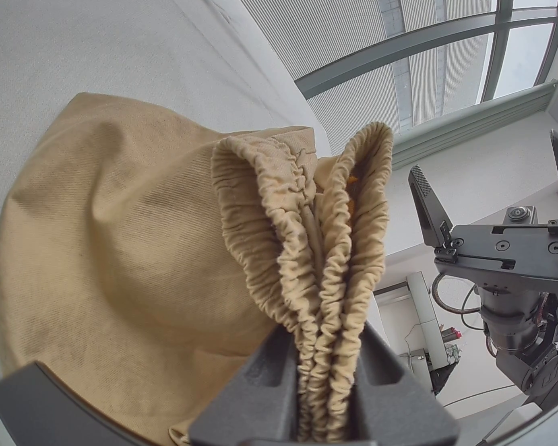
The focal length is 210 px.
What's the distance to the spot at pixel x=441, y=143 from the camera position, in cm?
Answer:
The camera is 141.3 centimeters from the spot at pixel x=441, y=143.
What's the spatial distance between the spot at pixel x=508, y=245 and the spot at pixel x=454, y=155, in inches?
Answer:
Around 81.4 inches, point to point.
